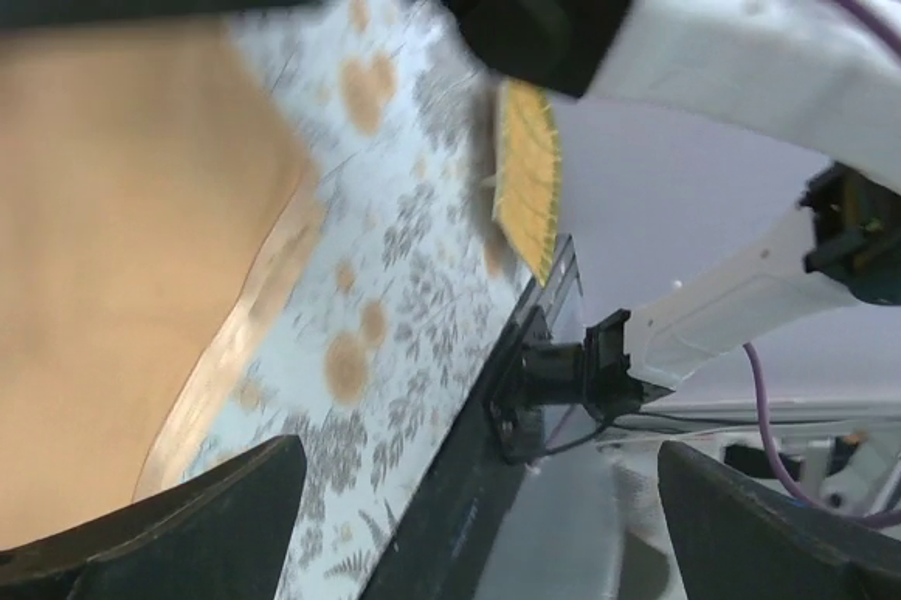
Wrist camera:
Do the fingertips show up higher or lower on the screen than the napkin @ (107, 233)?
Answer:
lower
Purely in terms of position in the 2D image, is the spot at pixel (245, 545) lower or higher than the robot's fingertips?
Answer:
lower
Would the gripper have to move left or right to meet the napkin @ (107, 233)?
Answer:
left
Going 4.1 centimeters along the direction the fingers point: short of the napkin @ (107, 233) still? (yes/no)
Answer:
yes
